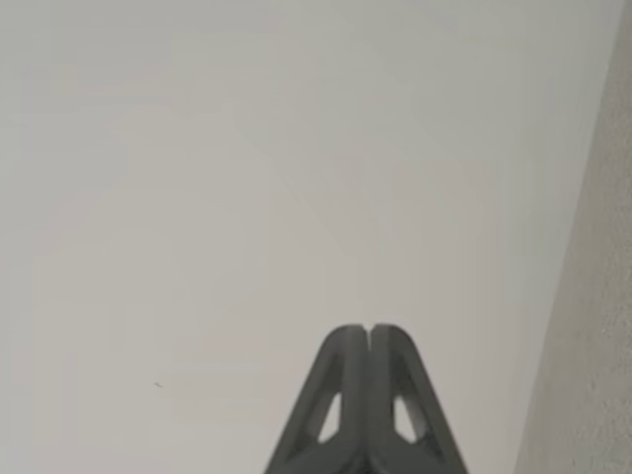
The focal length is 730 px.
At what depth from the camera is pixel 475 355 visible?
723 mm

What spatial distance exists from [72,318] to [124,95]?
0.211 metres

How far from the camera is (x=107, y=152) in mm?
603

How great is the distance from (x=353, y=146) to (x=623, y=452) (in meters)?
0.380

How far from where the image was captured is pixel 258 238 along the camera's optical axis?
0.645 metres

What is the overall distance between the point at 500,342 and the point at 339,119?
28.4 cm

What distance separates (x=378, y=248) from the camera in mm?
656

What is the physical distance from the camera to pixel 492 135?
1.984ft

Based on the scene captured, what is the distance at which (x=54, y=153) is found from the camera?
601 millimetres

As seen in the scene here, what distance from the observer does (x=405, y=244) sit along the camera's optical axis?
2.153 feet

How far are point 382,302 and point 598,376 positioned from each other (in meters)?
0.386

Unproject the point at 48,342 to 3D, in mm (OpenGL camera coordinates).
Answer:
(-239, -96, -672)

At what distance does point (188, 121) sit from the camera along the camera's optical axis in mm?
594

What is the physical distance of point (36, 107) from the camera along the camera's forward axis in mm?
584

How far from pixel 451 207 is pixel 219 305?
0.744ft

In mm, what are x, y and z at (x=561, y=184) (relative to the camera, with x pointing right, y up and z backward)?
(212, 45, -624)

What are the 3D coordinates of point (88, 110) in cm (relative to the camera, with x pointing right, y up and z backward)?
(-17.5, 9.7, -58.7)

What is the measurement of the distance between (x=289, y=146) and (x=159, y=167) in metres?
0.106
